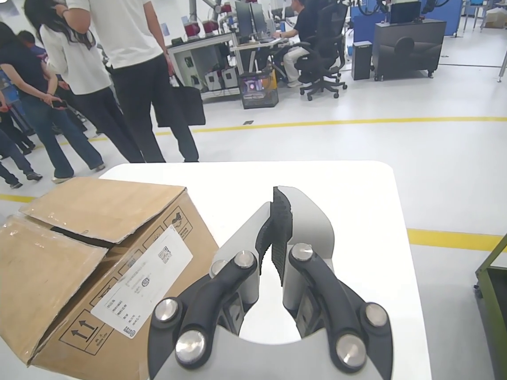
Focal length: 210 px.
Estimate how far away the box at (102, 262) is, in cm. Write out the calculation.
Actual size ≈ 26.6 cm
Edges: (73, 376), (123, 181)
Size in the image = √((123 - 73)² + (376 - 181)²) = 201 px
Distance = focal length · actual size / size in the image = 210 · 26.6 / 201 = 27.8 cm
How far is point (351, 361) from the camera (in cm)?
5.2
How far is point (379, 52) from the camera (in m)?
2.75
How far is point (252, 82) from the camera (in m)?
2.68
